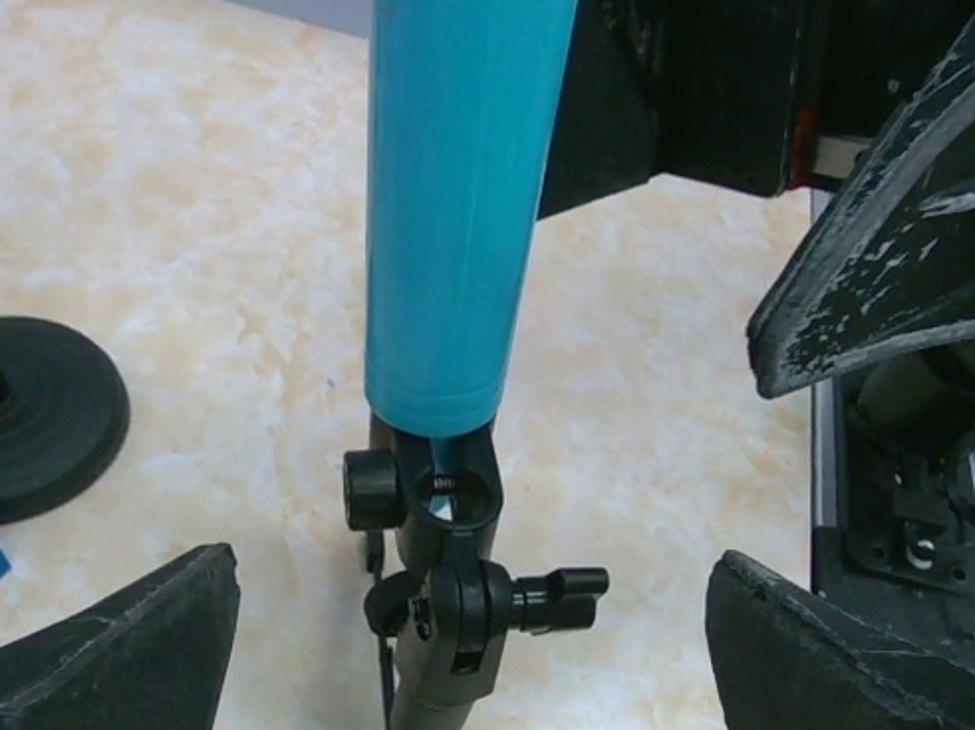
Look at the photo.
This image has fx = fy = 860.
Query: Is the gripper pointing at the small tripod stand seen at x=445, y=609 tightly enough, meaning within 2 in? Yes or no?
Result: Yes
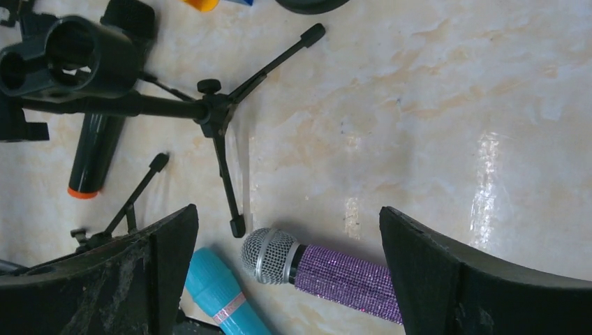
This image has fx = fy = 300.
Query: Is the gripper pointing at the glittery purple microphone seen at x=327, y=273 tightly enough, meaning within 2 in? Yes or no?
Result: No
